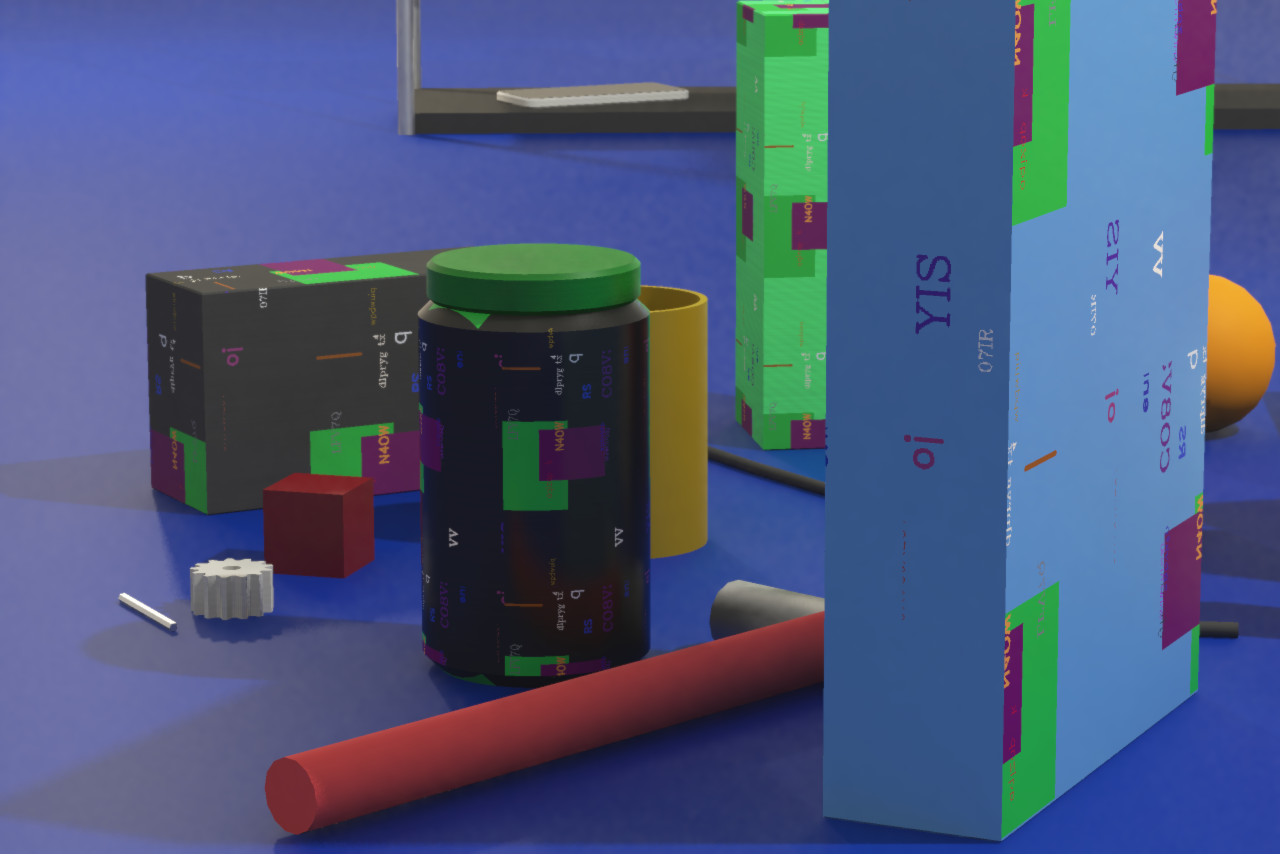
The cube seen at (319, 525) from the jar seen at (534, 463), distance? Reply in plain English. Around 0.21 meters.
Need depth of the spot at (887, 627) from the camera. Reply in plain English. 1.19 meters, roughly.
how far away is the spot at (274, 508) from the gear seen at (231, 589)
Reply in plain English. Around 0.08 meters.
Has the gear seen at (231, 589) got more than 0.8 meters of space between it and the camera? Yes
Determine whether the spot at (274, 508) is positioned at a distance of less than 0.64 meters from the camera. No
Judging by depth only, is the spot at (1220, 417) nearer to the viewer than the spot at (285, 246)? Yes
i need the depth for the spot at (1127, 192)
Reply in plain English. 1.24 meters, roughly.
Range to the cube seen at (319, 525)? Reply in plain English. That's 1.53 meters.
